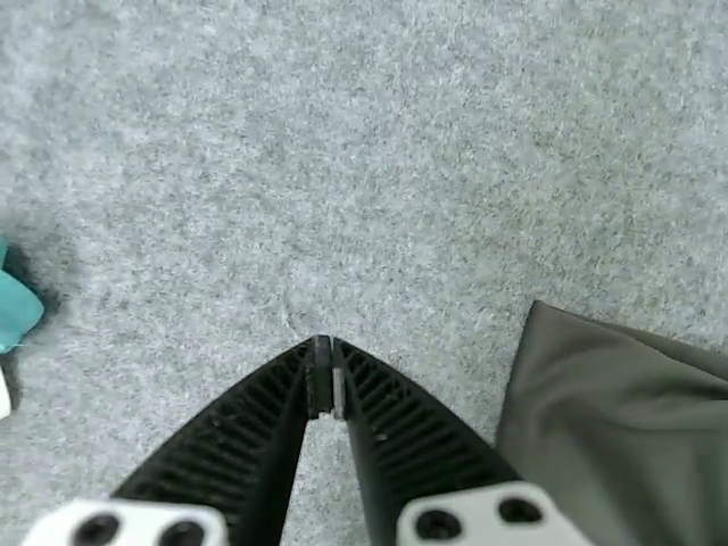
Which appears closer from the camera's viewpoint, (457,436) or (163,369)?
(457,436)

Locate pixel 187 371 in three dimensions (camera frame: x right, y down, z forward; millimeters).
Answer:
(-70, 44, 221)

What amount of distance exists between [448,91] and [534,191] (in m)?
0.057

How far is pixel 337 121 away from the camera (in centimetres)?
21.3

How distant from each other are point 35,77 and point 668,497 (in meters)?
0.327

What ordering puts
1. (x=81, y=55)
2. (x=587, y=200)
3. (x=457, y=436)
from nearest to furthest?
(x=457, y=436), (x=81, y=55), (x=587, y=200)

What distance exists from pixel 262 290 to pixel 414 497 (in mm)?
150

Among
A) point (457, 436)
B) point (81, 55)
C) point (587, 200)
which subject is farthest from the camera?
point (587, 200)

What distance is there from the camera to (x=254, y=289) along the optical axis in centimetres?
21.9

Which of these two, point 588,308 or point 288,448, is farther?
point 588,308

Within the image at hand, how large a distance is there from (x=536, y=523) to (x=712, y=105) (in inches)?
9.18

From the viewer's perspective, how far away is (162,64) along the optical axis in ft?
0.665

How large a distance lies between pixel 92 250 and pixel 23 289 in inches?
1.15

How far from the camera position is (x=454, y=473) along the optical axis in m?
0.083

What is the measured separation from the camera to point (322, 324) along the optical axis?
0.224 meters

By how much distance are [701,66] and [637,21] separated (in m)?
0.036

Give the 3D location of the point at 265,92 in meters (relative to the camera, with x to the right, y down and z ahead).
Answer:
(-0.034, -0.070, 0.208)

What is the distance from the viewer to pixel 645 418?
0.236m

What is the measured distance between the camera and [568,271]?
23.3cm

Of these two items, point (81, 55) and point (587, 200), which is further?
point (587, 200)

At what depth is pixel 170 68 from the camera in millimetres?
203

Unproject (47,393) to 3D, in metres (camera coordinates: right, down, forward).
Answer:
(-0.126, 0.052, 0.216)

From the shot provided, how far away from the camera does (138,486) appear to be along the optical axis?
0.082 metres
